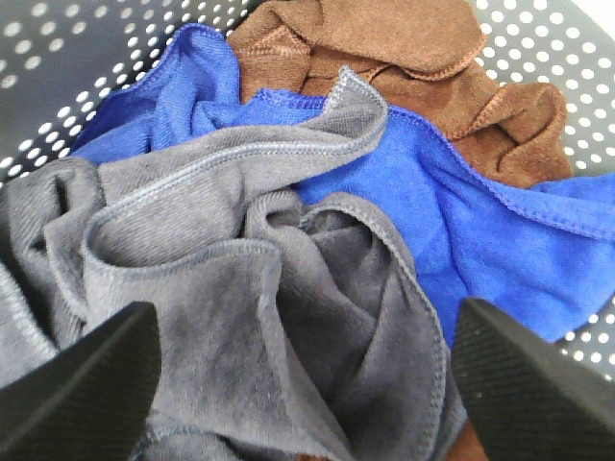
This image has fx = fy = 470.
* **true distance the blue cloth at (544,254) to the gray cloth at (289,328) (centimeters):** 12.8
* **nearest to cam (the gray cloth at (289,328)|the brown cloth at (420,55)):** gray cloth
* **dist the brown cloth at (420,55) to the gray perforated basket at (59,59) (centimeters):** 16.8
